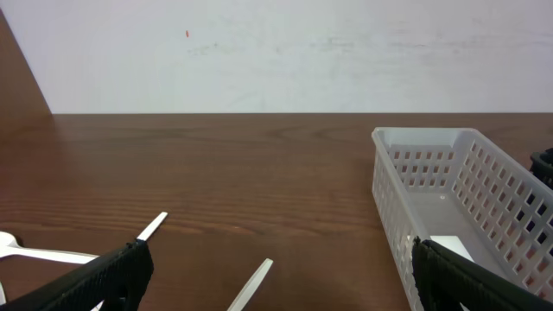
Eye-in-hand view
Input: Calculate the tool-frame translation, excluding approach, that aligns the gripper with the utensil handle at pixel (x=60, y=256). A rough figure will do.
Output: Go 0.24 m to the left and 0.16 m down.
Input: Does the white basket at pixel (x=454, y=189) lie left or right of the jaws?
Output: It's right for the white basket at pixel (x=454, y=189).
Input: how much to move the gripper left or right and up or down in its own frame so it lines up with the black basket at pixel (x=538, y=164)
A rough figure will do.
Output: In the gripper frame, pointing the fingers straight at the black basket at pixel (x=538, y=164) calls for a shift of 0.26 m to the right and 0.06 m down.
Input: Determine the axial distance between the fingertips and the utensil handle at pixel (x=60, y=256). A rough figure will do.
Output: 0.15 m or so.
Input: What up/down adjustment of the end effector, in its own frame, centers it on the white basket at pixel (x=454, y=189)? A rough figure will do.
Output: The gripper's vertical error to the white basket at pixel (x=454, y=189), expressed in its own frame, is 0.13 m down.
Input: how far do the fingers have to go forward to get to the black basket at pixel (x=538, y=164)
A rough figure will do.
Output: About 0.18 m, forward only.
